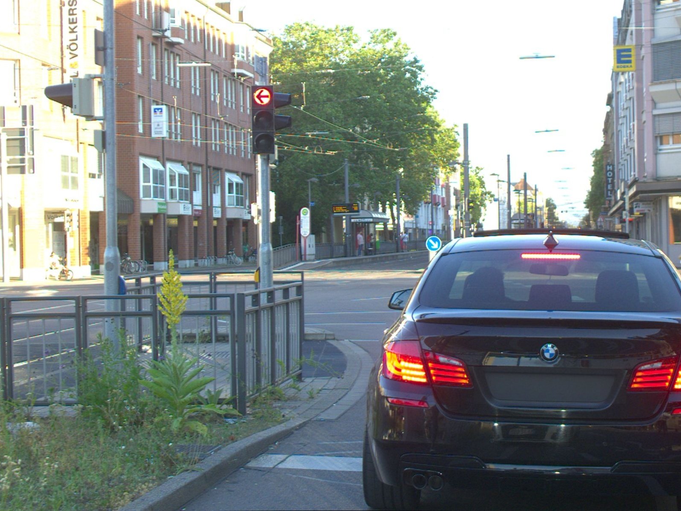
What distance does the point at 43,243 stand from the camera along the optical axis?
6551 centimetres

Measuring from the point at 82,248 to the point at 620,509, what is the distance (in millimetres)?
63722

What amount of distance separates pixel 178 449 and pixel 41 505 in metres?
1.05

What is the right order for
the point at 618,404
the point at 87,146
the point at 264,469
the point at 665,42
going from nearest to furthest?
the point at 618,404
the point at 264,469
the point at 665,42
the point at 87,146

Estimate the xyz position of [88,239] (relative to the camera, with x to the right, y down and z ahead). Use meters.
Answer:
(-11.91, -0.75, 68.77)

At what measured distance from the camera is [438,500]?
21.9 ft

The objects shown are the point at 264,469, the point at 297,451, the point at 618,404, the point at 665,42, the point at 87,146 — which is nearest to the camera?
the point at 618,404

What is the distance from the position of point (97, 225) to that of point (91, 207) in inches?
129

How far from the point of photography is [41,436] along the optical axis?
34.5ft

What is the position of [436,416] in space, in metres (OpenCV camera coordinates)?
(0.44, 0.73, 6.70)

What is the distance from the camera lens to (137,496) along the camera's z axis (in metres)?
7.92

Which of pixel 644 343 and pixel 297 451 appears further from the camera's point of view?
pixel 297 451

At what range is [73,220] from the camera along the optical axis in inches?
2901

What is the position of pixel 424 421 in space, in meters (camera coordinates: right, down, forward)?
(0.39, 0.76, 6.72)

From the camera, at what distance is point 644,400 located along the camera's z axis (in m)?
6.52

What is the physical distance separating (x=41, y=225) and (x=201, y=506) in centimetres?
5917

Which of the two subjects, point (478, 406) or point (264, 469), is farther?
point (264, 469)

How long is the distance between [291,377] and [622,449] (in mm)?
6410

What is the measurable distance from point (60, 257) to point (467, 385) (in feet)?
200

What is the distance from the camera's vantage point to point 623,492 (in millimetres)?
6454

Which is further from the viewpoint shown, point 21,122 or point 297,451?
point 21,122

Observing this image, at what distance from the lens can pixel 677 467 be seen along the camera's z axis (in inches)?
254

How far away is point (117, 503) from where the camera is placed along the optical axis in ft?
25.1
